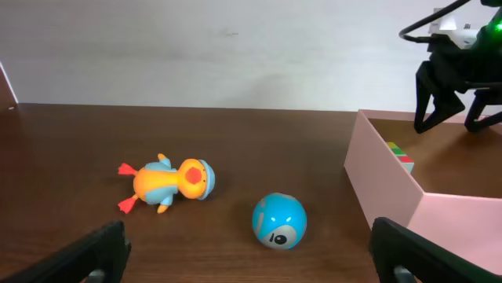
Give the straight-line distance between the orange-and-blue toy and the tool tip. [centimetres]
24.4

